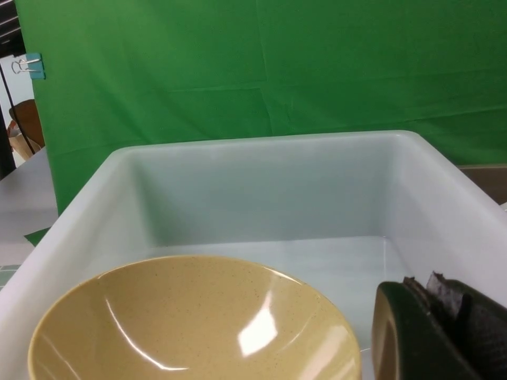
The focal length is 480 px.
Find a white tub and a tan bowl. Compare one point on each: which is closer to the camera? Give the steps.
White tub: pixel (344, 207), depth ≈ 65.6 cm
Tan bowl: pixel (180, 317), depth ≈ 42.0 cm
Compare the depths: 42.0 < 65.6
Answer: tan bowl
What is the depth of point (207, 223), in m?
0.674
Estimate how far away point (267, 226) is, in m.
0.672
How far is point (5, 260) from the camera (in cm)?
68.6
